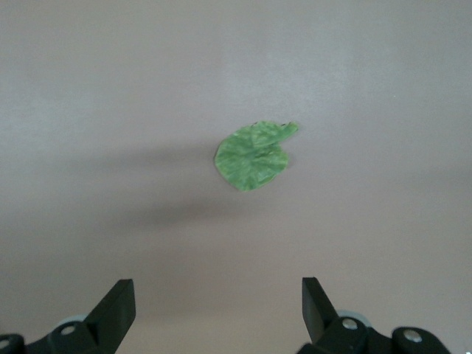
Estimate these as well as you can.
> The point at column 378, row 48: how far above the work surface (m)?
0.000 m.
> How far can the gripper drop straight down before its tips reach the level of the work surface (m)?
0.329 m.
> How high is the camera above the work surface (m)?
0.478 m.
